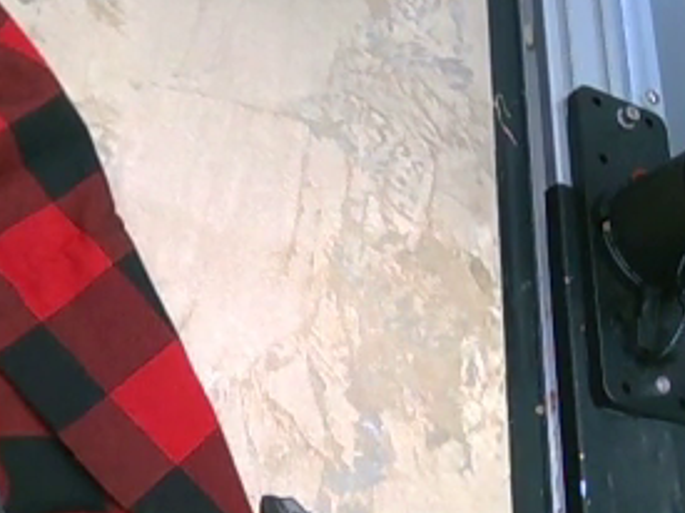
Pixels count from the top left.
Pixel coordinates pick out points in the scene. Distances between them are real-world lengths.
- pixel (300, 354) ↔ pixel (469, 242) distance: 132 mm.
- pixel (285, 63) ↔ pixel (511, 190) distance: 149 mm.
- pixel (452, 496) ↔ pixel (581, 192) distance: 205 mm.
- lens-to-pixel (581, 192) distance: 573 mm.
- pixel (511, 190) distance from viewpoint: 567 mm.
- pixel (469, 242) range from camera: 526 mm.
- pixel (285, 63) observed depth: 509 mm.
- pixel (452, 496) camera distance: 451 mm.
